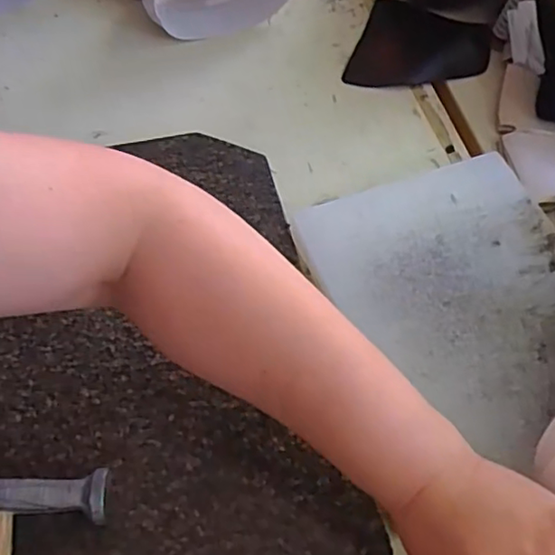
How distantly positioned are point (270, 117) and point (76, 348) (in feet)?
0.893

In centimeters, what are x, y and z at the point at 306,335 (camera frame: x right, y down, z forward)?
(1.4, 2.9, 30.7)

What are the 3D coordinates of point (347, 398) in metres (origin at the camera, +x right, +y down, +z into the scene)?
(0.034, 0.059, 0.308)

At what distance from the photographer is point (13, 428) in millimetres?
383

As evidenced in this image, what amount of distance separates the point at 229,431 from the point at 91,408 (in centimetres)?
8.9

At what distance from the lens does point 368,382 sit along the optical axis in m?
0.308

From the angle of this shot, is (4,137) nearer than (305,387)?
Yes

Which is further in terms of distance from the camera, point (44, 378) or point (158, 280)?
point (44, 378)

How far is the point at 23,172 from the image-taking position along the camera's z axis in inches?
10.07

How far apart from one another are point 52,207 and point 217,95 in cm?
33.7

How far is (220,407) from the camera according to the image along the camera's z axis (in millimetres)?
404

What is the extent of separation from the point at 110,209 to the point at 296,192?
0.261 meters

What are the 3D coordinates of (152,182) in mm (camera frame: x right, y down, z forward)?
(-62, -47, 297)

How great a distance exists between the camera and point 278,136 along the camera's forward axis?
54.5 centimetres

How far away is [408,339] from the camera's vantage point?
428mm

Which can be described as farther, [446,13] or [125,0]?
[446,13]

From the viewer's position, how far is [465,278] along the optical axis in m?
0.459

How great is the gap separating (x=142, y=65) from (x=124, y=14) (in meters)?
0.059

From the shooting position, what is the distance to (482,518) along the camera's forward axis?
301 millimetres

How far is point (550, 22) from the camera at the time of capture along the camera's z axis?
0.573 meters

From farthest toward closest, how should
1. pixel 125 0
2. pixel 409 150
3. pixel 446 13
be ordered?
pixel 446 13, pixel 125 0, pixel 409 150

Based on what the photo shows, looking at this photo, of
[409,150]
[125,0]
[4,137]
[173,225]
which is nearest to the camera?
[4,137]

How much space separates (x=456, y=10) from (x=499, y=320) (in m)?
0.382
